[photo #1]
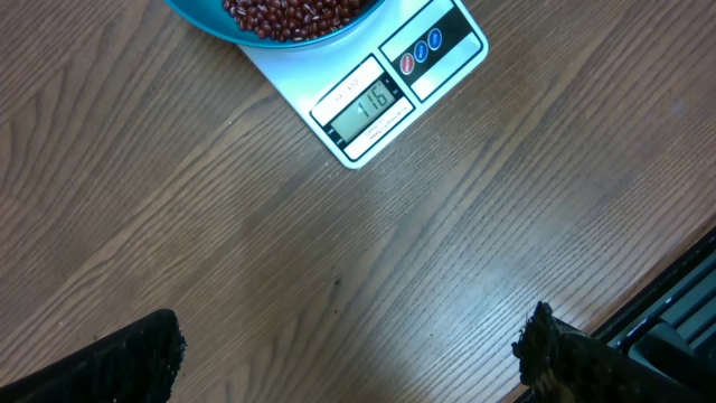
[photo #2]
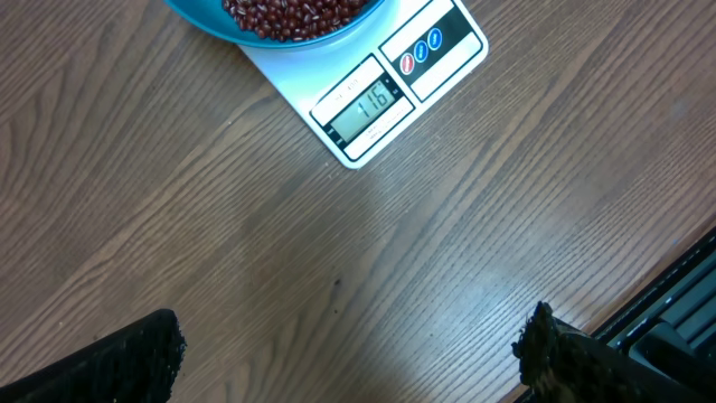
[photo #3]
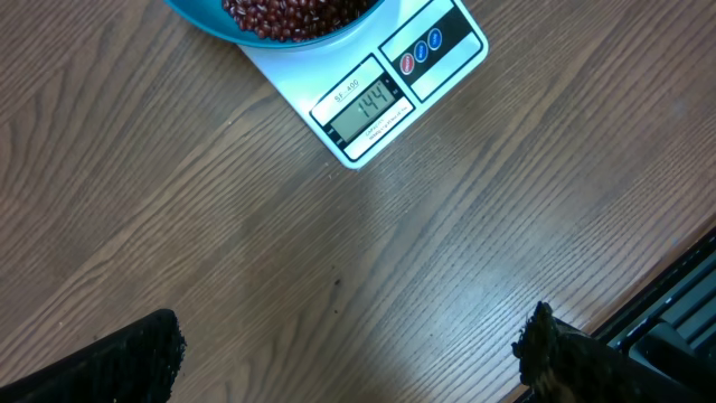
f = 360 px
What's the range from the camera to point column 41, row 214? 12.1 inches
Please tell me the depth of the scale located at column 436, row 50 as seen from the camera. 11.3 inches
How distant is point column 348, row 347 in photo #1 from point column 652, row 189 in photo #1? 12.2 inches
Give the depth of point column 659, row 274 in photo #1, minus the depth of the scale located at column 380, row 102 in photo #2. 1.8 inches
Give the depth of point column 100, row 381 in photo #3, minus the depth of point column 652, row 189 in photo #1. -10.1 inches
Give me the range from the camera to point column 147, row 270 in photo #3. 12.5 inches
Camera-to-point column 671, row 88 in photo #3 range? 12.3 inches
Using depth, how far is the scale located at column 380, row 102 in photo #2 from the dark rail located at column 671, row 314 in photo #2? 12.9 inches
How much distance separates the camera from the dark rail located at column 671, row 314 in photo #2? 13.0 inches
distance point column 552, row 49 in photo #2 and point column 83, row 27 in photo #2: 15.2 inches
